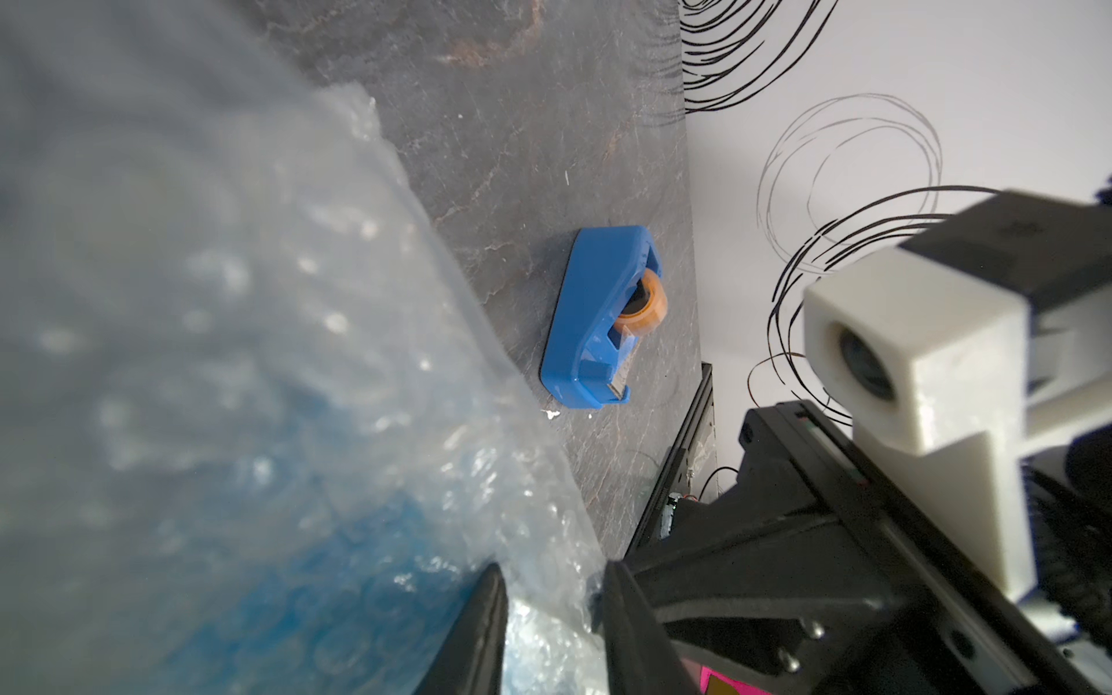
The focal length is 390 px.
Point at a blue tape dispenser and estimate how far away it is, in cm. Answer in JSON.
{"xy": [595, 318], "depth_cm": 24.5}
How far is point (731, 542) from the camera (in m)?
0.120
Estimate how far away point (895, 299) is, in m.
0.076
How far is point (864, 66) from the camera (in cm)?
44.9
